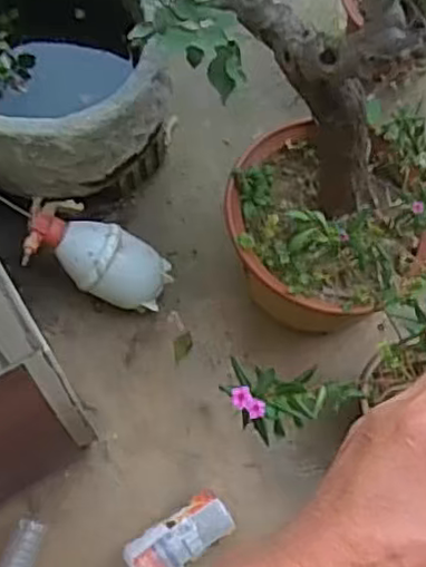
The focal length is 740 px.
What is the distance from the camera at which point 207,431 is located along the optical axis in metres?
1.340

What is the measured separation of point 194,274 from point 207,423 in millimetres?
293

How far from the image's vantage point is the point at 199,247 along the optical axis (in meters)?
1.464

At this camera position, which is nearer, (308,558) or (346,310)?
(308,558)

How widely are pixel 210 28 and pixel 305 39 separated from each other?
12.9cm

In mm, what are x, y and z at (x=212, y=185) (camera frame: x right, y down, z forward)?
(-2, -199, 1522)

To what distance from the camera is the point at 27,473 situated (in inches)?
48.02

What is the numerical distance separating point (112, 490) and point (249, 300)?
0.445m

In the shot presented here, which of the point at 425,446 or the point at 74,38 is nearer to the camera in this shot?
the point at 425,446

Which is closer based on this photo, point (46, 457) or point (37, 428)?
point (37, 428)

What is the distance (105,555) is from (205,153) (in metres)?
0.828

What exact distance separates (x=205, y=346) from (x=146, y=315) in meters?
0.127

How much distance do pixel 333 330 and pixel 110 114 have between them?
57.2 cm

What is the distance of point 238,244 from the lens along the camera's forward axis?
3.853 feet

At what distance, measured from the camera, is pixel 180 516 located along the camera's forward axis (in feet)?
3.913

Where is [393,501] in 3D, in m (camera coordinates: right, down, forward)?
(0.073, 0.088, 0.296)

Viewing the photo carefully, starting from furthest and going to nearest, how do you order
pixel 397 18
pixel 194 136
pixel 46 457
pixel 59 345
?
pixel 194 136 > pixel 59 345 > pixel 46 457 > pixel 397 18

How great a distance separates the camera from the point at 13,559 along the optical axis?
1167mm

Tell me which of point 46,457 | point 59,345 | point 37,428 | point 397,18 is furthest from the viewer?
point 59,345

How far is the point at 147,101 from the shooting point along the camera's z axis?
1.204m

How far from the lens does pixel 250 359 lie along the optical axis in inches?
54.42

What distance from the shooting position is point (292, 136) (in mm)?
1287

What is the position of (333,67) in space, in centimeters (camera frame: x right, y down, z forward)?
(15.0, -26.8, 94.8)
